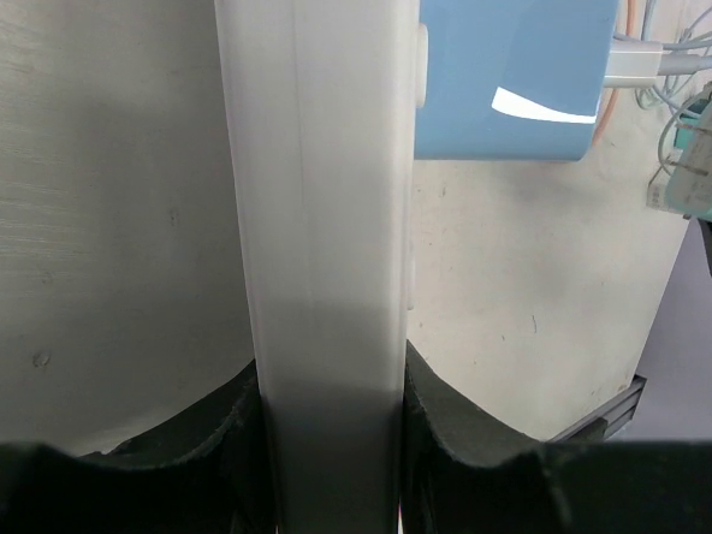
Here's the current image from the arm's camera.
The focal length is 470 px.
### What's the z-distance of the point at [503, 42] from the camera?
0.09 m

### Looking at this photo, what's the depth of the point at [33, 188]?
0.10 m

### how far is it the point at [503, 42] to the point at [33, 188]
0.11 m

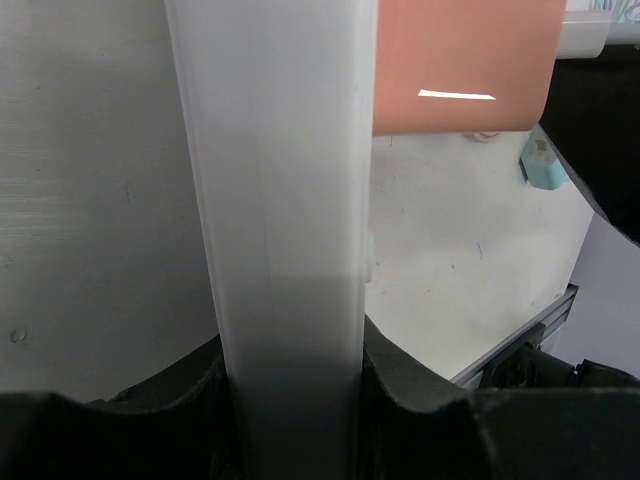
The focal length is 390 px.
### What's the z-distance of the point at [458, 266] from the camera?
0.30 m

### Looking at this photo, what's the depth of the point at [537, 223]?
0.41 m

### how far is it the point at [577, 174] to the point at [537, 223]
0.31 m

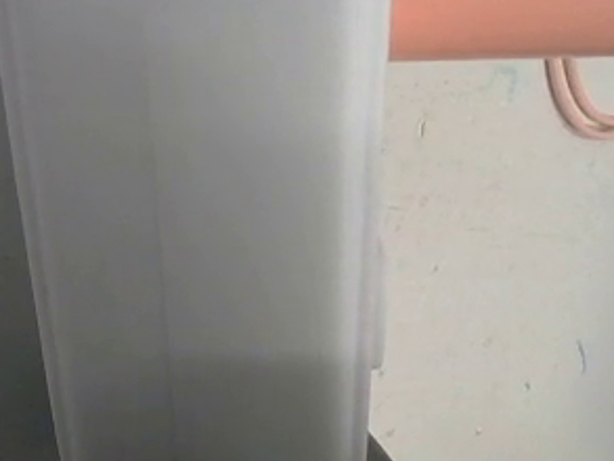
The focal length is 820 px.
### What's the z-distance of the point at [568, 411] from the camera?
0.34 m

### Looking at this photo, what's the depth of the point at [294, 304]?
0.07 m

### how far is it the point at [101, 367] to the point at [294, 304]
0.02 m

